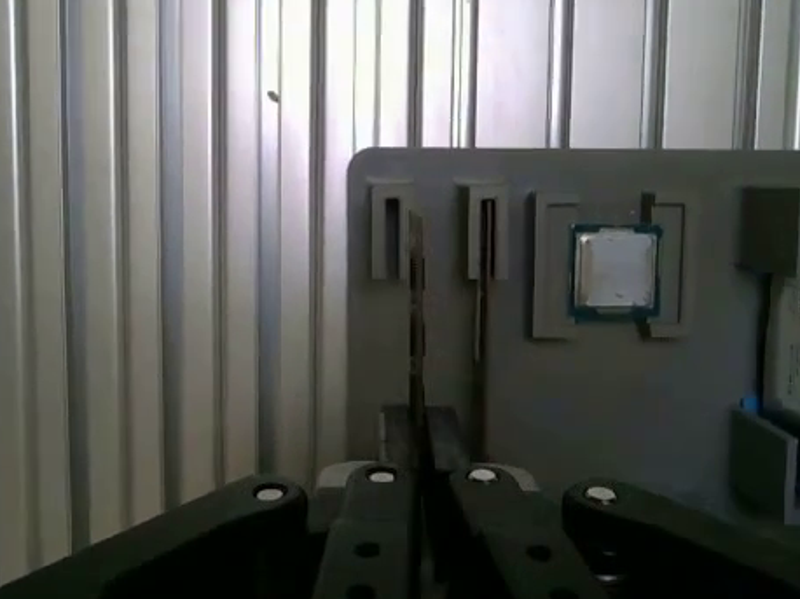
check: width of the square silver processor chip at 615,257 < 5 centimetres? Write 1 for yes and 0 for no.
1
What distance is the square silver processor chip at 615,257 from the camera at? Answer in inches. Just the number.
10.5
